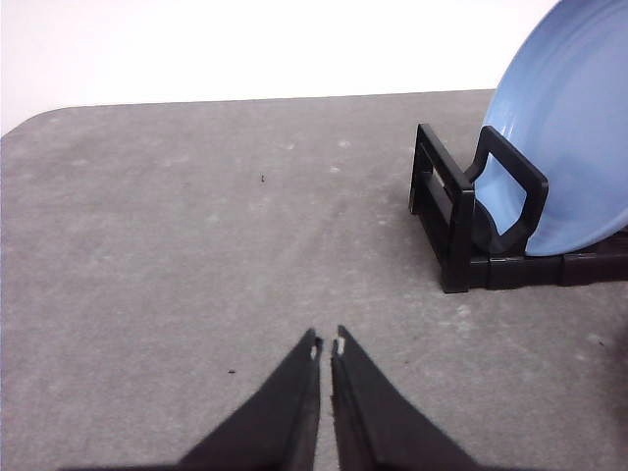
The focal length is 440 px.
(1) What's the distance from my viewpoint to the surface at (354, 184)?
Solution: Looks like 17.7 in.
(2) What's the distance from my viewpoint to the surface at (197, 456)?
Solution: Looks like 2.8 in.
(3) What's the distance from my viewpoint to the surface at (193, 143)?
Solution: Looks like 21.8 in.
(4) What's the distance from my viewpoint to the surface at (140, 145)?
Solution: Looks like 21.8 in.
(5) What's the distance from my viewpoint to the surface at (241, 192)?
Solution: Looks like 17.4 in.
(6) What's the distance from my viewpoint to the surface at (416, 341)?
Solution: Looks like 10.7 in.
